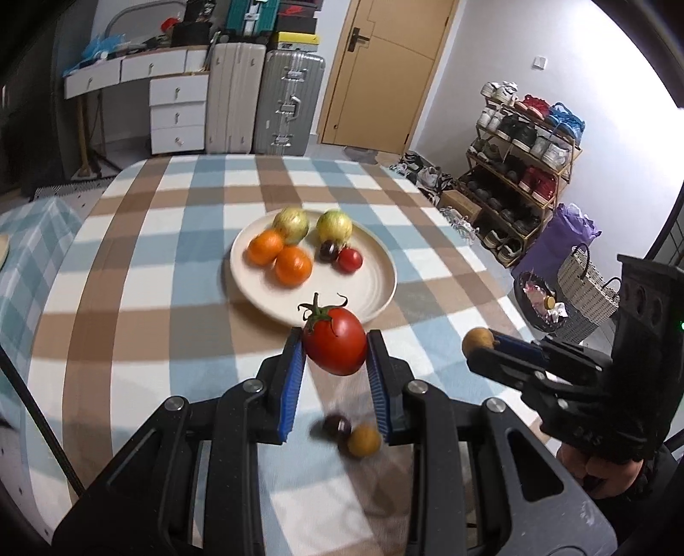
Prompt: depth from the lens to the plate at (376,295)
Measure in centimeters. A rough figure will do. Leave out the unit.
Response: 35

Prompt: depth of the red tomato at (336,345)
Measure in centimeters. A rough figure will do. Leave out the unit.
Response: 10

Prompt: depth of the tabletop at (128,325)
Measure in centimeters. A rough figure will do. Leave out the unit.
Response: 23

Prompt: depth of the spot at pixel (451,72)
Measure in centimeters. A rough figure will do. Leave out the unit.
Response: 204

